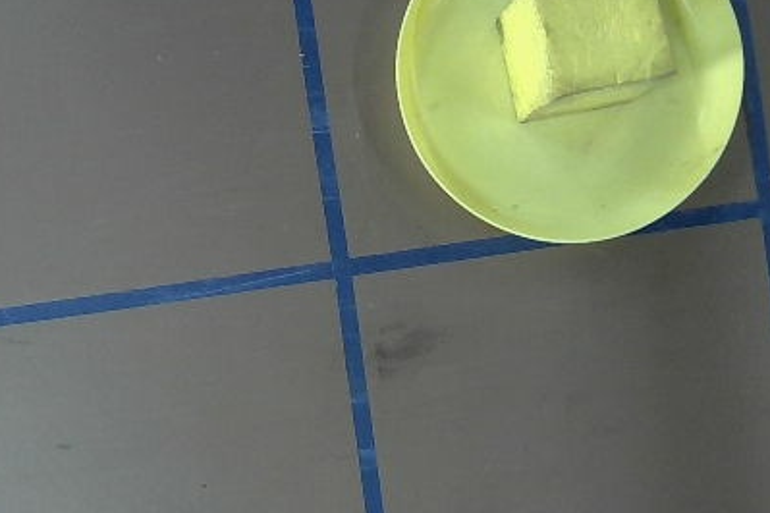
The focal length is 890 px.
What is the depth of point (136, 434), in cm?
50.1
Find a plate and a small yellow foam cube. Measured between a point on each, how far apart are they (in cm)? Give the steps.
Plate: pixel (593, 176), depth: about 49.3 cm
Small yellow foam cube: pixel (585, 41), depth: about 44.9 cm
Gap in the image plane: about 6.5 cm
Depth gap = 49.3 - 44.9 = 4.4 cm
Distance = sqrt(gap in the image plane^2 + depth gap^2) = sqrt(6.5^2 + 4.4^2) = 7.8 cm
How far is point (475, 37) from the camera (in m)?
0.493
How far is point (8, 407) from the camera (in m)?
0.501
